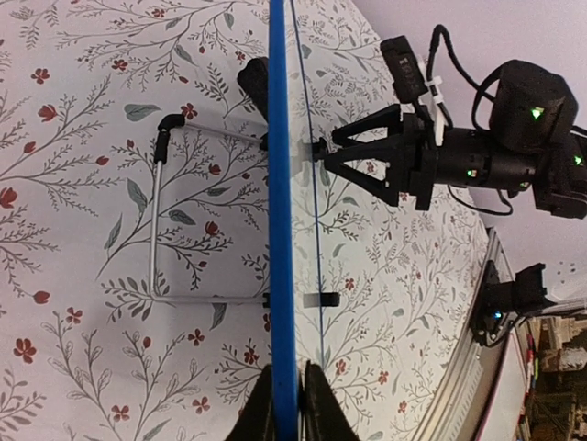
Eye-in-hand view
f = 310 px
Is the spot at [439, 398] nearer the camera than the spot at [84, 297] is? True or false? false
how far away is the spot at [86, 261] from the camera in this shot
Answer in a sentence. Along the camera's viewing axis, the spot at [86, 261] is 184 mm out.
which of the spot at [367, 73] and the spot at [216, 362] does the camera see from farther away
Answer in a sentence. In terms of distance to the camera, between the spot at [367, 73] and the spot at [216, 362] the larger belongs to the spot at [367, 73].
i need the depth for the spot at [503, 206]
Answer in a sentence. The estimated depth of the spot at [503, 206] from the camera is 622 mm.
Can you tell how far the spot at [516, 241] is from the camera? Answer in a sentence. From the lens, the spot at [516, 241] is about 654 mm away.
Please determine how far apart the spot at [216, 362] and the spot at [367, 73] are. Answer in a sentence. The direct distance between the spot at [216, 362] and the spot at [367, 73] works out to 470 mm.
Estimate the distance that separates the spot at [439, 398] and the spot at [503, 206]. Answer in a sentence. The spot at [439, 398] and the spot at [503, 206] are 476 mm apart.
